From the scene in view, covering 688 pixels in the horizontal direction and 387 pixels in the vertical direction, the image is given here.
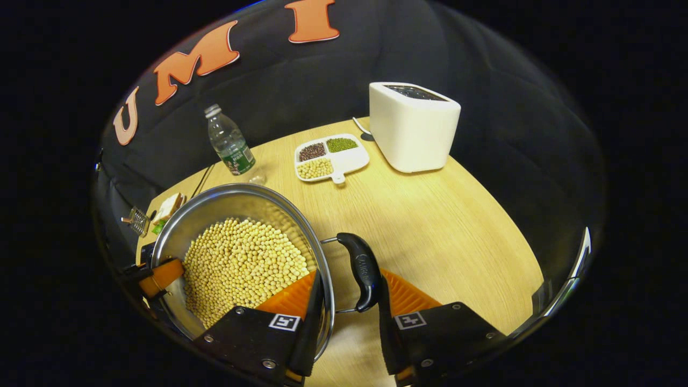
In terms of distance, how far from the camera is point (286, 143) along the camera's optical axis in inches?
17.49

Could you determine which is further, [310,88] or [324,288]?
[310,88]

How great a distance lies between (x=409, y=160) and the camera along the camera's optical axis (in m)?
0.266

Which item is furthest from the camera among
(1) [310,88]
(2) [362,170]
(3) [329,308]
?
(1) [310,88]

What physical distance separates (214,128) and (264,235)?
0.222 metres

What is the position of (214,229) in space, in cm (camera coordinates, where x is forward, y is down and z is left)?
(19.8, 5.5, 19.7)

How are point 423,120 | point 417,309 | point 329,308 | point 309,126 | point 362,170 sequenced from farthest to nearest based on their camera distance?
point 309,126, point 362,170, point 423,120, point 329,308, point 417,309

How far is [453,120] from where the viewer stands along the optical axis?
0.200 metres

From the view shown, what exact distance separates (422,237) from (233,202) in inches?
10.14

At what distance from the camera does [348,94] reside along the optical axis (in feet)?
1.452

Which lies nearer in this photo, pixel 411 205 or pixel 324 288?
pixel 324 288

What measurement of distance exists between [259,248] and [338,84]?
1.691 feet

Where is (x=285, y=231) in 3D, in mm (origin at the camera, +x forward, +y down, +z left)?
(197, 48, 73)

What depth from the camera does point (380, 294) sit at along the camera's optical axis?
0.103 metres

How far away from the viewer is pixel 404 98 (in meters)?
0.189

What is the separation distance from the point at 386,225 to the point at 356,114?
0.448m

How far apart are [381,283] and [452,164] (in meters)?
0.301

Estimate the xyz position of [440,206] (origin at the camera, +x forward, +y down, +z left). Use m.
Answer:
(0.233, 0.016, -0.147)

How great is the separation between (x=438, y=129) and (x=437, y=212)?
14.3 centimetres

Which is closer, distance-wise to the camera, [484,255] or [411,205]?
[484,255]

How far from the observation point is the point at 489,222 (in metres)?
0.187

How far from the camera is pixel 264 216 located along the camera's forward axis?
20.2 centimetres

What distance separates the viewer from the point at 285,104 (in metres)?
0.415
